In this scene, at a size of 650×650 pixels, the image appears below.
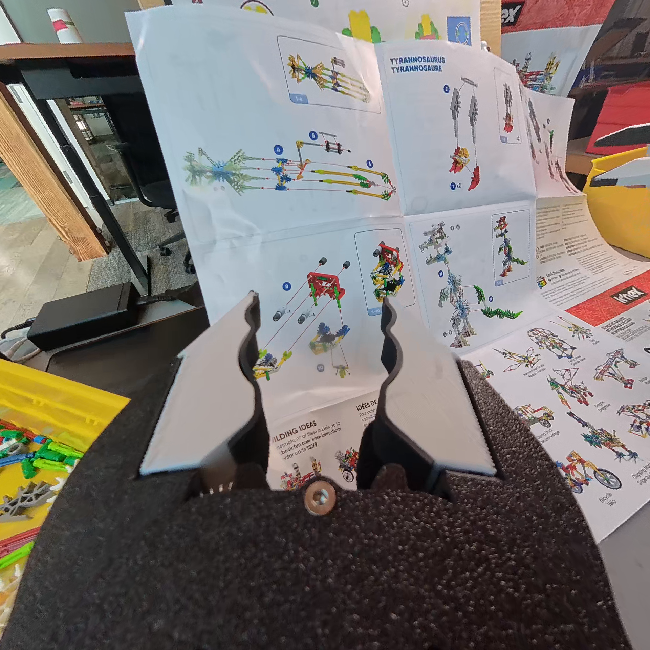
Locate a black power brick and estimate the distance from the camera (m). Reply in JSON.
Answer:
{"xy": [81, 316], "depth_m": 0.321}

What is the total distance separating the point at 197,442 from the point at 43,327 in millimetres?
378

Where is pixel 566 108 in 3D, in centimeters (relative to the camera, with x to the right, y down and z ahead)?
(35.0, -31.4, 39.5)

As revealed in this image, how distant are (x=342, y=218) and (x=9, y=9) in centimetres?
381.2

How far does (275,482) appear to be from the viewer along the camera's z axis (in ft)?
0.62

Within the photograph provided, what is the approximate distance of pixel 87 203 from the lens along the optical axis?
2.70 m

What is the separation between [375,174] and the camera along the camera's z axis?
0.23 meters

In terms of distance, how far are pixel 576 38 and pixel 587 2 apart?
3.1cm

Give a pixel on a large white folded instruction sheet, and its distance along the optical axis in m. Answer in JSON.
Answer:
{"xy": [302, 211], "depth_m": 0.212}

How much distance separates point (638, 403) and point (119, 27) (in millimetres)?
3895

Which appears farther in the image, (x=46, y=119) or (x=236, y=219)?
(x=46, y=119)

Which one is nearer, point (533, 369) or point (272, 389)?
point (272, 389)

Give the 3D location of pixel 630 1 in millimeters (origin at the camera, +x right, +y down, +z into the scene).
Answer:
(3239, -3429, 2891)

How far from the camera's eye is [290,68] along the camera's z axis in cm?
19.8

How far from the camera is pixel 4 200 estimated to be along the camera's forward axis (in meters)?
3.25

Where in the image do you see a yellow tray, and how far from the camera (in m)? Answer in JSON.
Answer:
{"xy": [53, 405], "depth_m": 0.168}

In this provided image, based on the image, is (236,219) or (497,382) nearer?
(236,219)

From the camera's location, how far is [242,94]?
0.19 m

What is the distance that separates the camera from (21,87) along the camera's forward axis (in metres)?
2.05

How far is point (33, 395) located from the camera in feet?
0.56
